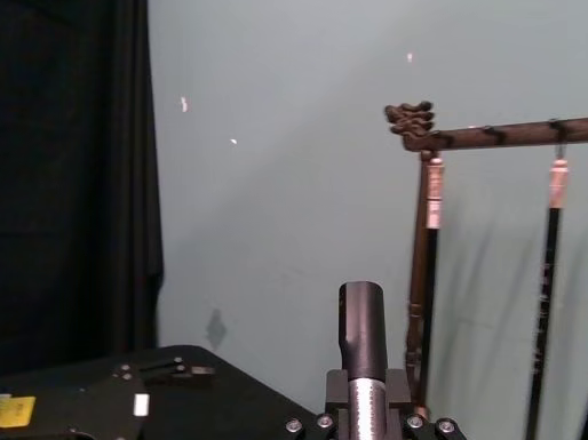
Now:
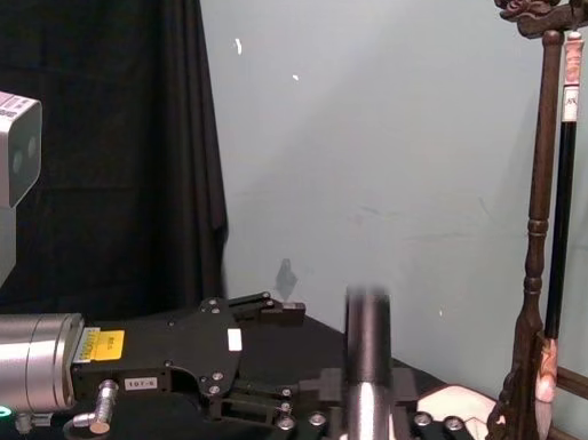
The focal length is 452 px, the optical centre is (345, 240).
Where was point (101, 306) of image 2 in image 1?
[23, 352]
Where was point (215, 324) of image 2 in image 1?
[123, 391]
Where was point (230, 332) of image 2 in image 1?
[138, 397]
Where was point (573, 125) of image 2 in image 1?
[436, 231]
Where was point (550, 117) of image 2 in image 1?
[423, 220]
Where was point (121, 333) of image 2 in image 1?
[32, 399]
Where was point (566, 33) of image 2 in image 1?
[433, 156]
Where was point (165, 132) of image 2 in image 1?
[106, 179]
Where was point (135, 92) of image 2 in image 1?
[78, 139]
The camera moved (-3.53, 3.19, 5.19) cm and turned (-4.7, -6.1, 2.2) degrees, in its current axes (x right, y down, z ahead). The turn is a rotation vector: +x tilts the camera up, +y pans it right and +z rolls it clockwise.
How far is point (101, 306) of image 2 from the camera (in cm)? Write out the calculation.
Match in image 1: (23, 352)
Lens distortion: small
Without the rotation = (23, 352) rotated by (4.7, 6.1, -2.2) degrees = (99, 318)
Disparity in y = 318 - 306 = 12 px
Pixels from centre = 318 - 240 = 78 px
Depth = (focal length × move down - pixels from centre × move ahead) / disparity = (452 × 3.19 - 78 × 5.19) / 12 = (1441.88 - 404.82) / 12 = 1037.06 / 12 = 86.4 cm
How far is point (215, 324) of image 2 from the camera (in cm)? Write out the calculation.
Match in image 1: (123, 391)
Lens distortion: small
Without the rotation = (123, 391) rotated by (4.7, 6.1, -2.2) degrees = (189, 352)
Disparity in y = 352 - 324 = 28 px
Pixels from centre = 352 - 240 = 112 px
Depth = (focal length × move down - pixels from centre × move ahead) / disparity = (452 × 3.19 - 112 × 5.19) / 28 = (1441.88 - 581.28) / 28 = 860.6 / 28 = 30.7 cm
